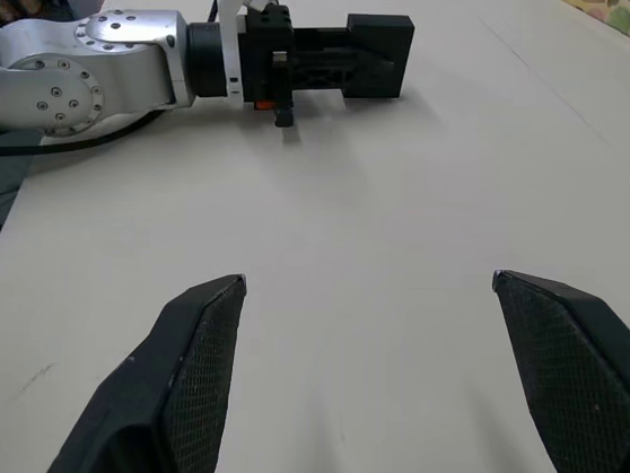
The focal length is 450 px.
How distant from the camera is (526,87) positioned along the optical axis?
1.185 ft

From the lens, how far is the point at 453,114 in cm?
33.3

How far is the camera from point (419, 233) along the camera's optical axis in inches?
9.94

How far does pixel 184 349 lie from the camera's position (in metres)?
0.07

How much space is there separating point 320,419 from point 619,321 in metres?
0.14

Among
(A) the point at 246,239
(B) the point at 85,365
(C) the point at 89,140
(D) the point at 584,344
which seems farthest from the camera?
(C) the point at 89,140

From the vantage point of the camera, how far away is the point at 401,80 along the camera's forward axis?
0.33 meters

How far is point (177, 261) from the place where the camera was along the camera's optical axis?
0.24 metres

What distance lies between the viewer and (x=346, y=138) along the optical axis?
312 mm

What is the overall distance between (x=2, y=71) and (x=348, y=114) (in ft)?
0.70

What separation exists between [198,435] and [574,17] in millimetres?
541

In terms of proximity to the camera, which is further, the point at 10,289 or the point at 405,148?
the point at 405,148

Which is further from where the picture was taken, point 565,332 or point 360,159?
point 360,159

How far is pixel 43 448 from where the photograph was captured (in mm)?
173

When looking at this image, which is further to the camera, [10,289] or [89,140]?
[89,140]

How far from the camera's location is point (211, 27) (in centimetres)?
29.0

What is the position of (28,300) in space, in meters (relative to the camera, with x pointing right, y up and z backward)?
(-0.141, -0.032, -0.220)

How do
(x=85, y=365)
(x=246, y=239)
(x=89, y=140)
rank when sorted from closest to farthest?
1. (x=85, y=365)
2. (x=246, y=239)
3. (x=89, y=140)

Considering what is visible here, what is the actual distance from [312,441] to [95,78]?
0.792 ft

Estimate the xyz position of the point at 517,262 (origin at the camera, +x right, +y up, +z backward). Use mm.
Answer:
(110, -14, -237)

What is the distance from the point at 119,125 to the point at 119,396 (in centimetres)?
29.7

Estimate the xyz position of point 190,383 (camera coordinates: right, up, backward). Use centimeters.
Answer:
(-1.9, -2.2, -6.7)

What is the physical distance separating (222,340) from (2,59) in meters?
0.27
